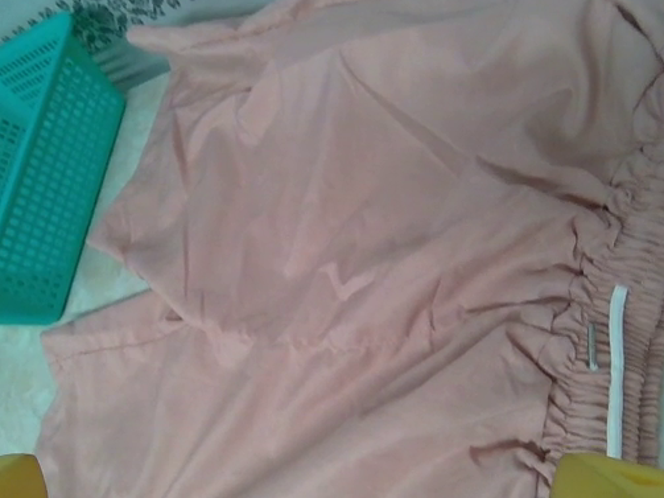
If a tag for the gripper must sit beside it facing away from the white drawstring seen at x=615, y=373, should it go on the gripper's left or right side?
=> Left.
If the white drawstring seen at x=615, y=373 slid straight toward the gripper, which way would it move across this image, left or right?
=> Left.
